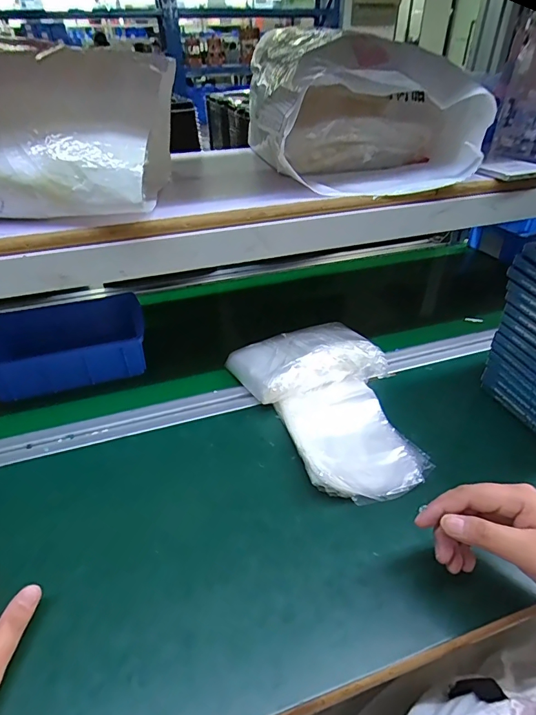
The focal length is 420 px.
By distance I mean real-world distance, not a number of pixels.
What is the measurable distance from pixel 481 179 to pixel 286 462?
1.302 ft

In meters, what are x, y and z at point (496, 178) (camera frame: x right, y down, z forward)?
(0.267, -0.209, 0.489)

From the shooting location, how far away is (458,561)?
0.335m

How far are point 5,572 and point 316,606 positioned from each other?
0.870 ft

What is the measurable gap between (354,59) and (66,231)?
1.137 ft

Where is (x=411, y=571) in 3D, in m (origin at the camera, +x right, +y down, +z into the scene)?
(0.124, 0.184, 0.361)

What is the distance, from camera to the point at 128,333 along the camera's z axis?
2.085 ft

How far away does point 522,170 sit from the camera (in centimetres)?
49.9

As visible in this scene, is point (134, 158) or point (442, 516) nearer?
point (442, 516)

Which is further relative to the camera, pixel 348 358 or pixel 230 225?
pixel 348 358

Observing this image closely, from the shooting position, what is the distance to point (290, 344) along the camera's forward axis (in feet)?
1.820

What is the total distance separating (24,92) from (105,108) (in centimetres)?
7.0

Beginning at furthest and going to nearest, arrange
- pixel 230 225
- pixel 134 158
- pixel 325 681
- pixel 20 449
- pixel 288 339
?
pixel 288 339 > pixel 20 449 > pixel 230 225 > pixel 134 158 > pixel 325 681

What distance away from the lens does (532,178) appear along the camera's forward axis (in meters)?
0.499

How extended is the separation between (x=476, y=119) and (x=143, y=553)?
0.558m

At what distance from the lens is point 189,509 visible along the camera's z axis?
41.4cm

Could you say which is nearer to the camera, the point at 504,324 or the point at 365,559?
the point at 365,559

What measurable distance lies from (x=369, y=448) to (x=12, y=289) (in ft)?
1.283

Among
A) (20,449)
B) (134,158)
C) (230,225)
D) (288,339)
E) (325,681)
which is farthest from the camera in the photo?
(288,339)

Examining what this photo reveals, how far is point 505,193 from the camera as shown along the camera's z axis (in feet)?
1.653

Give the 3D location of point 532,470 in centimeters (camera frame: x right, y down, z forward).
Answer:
(28.2, 12.0, 44.6)

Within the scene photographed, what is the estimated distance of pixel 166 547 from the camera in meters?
0.381

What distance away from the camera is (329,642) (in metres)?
0.320
